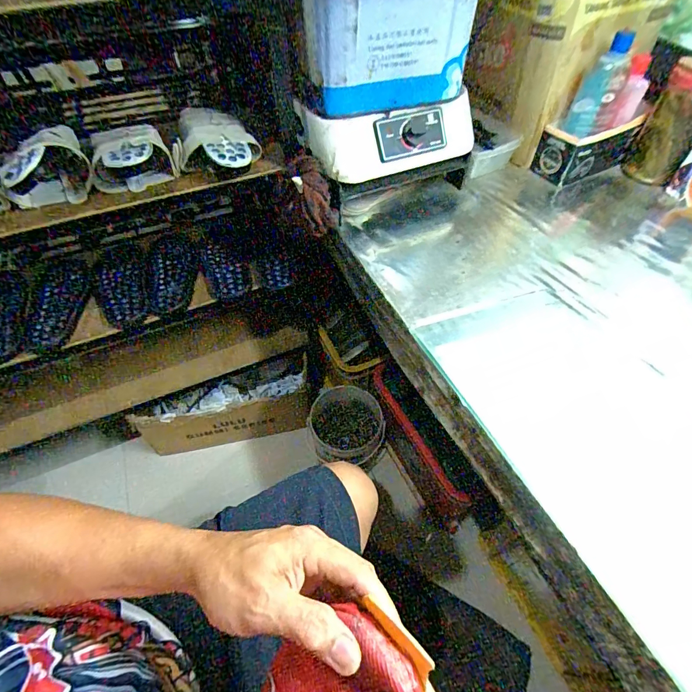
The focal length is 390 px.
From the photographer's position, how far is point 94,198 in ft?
2.050

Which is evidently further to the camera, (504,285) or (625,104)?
(625,104)

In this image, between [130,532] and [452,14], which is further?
[452,14]

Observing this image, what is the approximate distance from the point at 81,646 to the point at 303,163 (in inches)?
25.87

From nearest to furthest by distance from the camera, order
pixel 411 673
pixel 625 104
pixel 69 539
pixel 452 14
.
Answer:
pixel 411 673, pixel 69 539, pixel 452 14, pixel 625 104

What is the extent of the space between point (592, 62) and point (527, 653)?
1.096 metres

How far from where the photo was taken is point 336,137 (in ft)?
1.937

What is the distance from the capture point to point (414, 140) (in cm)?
60.6

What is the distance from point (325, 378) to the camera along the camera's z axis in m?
0.984

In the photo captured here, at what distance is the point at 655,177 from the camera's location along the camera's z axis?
69.5 cm

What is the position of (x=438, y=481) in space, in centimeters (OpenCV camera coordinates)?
(21.9, 32.1, 91.7)

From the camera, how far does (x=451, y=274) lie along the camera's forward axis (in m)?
0.585

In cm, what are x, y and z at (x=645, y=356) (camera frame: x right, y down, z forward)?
(37.0, 1.3, 47.9)

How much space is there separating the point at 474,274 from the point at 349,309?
389 mm

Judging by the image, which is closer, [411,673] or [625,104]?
[411,673]

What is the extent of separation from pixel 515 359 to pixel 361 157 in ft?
1.245

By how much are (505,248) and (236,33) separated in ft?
1.637

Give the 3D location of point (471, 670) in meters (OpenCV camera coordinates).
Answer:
(0.263, 0.681, 0.812)

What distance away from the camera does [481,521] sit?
35.21 inches

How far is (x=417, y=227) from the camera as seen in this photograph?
72.1 centimetres

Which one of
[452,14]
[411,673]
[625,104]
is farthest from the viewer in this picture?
[625,104]

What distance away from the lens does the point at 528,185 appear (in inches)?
28.41

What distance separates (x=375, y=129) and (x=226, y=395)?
0.828m
